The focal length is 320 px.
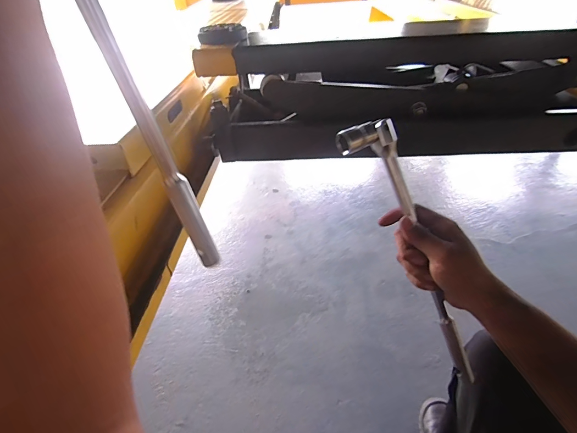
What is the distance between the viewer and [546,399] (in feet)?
1.193

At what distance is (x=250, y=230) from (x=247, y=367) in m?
0.636

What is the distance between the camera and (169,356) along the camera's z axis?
1.024m

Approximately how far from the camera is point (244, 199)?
1.682 m

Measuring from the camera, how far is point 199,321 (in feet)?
3.703

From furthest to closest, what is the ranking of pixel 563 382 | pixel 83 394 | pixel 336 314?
1. pixel 336 314
2. pixel 563 382
3. pixel 83 394

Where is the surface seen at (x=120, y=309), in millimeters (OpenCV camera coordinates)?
(-101, 56, 195)

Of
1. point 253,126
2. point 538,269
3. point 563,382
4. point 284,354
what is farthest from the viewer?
point 538,269

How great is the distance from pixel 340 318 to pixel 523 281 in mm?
766

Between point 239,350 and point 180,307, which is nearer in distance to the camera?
point 239,350

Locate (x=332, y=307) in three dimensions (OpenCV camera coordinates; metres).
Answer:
(0.158, 0.324, 1.151)

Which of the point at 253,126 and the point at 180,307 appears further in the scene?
the point at 180,307

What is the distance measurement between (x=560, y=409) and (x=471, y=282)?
0.590 feet

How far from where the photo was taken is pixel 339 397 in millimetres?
914

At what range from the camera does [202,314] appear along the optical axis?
1.154m

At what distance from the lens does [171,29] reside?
2160 mm

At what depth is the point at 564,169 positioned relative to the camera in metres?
1.733

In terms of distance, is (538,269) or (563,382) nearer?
(563,382)

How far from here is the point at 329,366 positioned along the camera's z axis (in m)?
0.983

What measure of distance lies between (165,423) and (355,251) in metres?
0.874

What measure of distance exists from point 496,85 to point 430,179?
105.0 cm

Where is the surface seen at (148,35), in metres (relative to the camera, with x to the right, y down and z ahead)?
(-0.920, -1.183, 2.117)

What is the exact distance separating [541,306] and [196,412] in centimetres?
129.9
